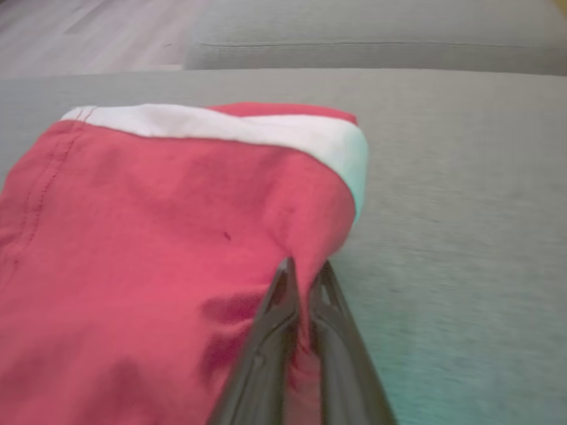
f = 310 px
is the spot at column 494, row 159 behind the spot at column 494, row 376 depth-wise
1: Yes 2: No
1

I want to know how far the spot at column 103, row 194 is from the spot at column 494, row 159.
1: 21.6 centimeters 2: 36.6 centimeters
1

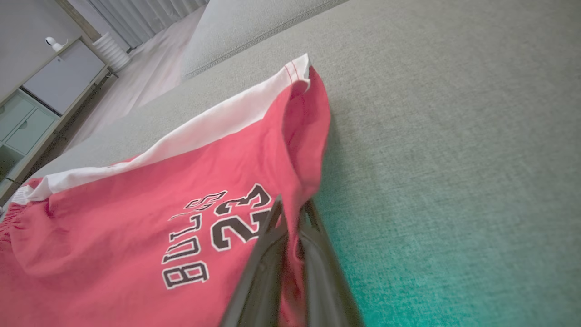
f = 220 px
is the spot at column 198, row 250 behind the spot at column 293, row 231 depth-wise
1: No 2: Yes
2

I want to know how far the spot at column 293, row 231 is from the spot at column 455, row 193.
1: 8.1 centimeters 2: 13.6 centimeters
1

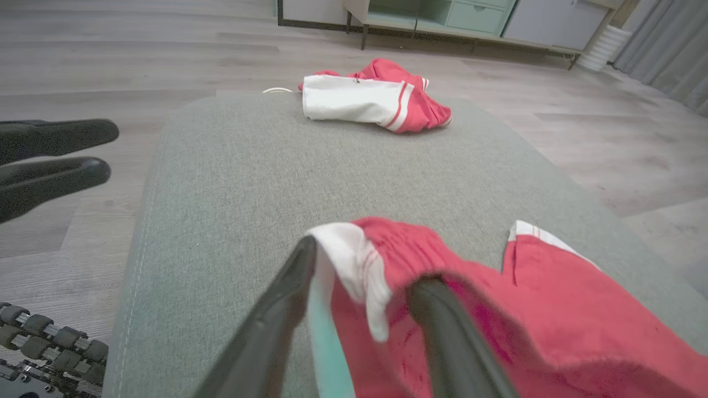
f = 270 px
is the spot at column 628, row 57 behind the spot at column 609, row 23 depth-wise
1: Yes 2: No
1

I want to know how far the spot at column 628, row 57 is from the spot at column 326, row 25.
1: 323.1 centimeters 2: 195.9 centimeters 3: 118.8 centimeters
1

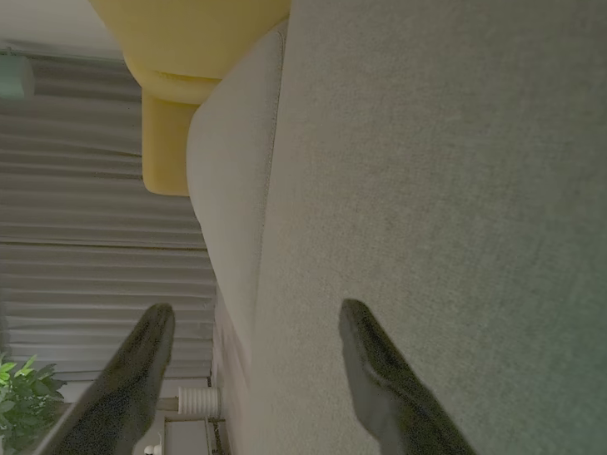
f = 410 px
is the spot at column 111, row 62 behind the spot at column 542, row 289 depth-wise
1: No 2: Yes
2

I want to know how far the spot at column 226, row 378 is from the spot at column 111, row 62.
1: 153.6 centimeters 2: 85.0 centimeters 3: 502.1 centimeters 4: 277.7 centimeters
4

